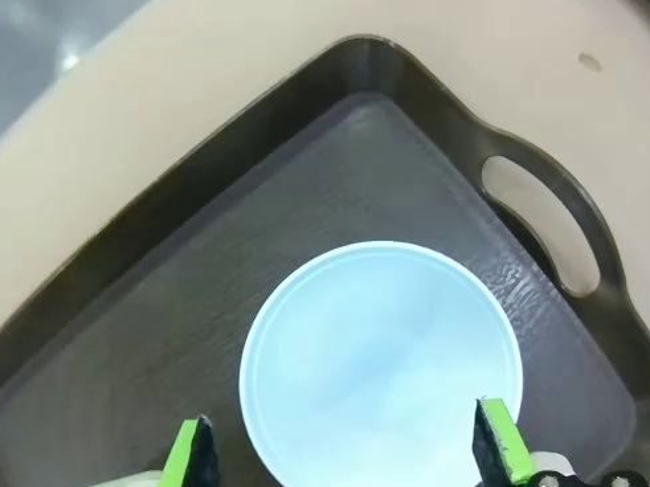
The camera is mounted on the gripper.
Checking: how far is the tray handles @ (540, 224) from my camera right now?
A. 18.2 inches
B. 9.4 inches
B
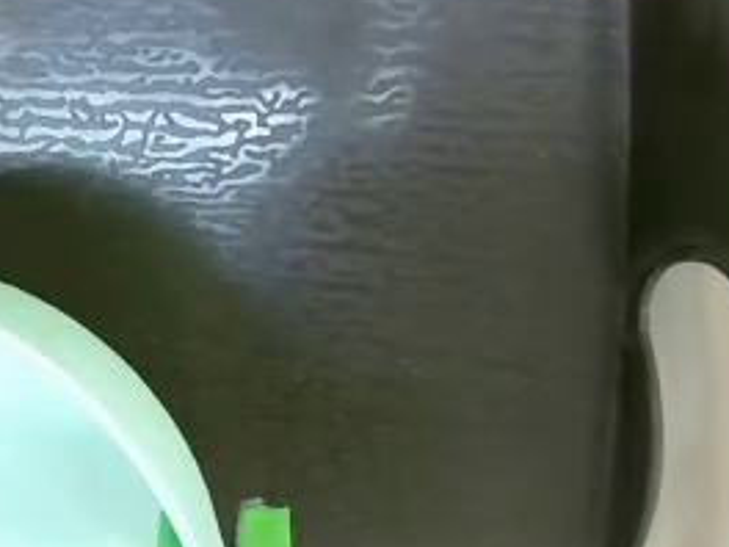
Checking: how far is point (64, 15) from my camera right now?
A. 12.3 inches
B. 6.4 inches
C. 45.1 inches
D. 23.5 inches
B
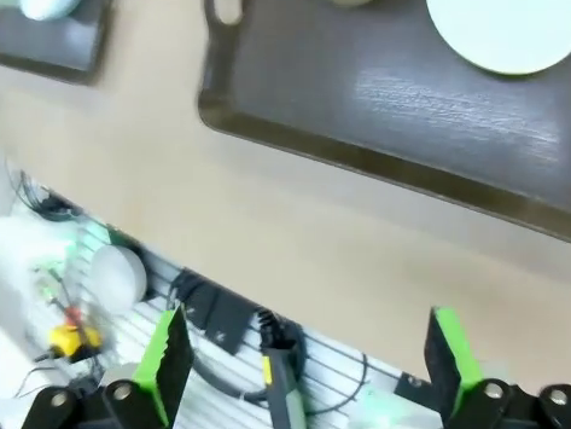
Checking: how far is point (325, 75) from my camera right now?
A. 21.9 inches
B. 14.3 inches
B
